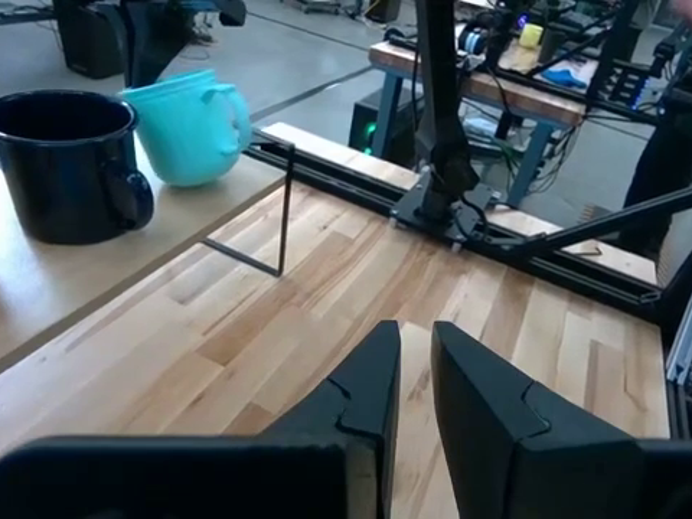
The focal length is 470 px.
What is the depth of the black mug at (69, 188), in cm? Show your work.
Physical size ≈ 12.8 cm
Edges: (50, 91), (80, 242)
Apparent size = sqrt((80 - 50)^2 + (242 - 91)^2) = 154 px
Distance from the camera = focal length * physical size / apparent size = 470 * 12.8 / 154 = 39.1 cm
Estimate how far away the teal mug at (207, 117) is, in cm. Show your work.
Physical size ≈ 10.2 cm
Edges: (144, 146), (244, 101)
Apparent size = sqrt((244 - 144)^2 + (146 - 101)^2) = 110 px
Distance from the camera = focal length * physical size / apparent size = 470 * 10.2 / 110 = 43.6 cm
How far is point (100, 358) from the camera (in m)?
0.464
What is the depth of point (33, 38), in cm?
364.7
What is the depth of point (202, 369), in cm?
47.7
